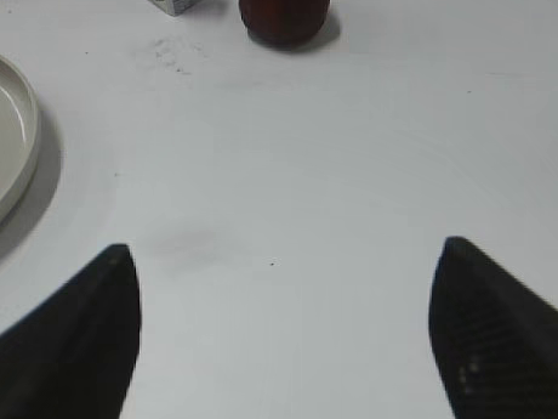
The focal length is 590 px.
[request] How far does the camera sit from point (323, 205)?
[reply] around 410 mm
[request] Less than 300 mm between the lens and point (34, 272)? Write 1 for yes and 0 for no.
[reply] 0
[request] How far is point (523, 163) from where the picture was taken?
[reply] around 421 mm
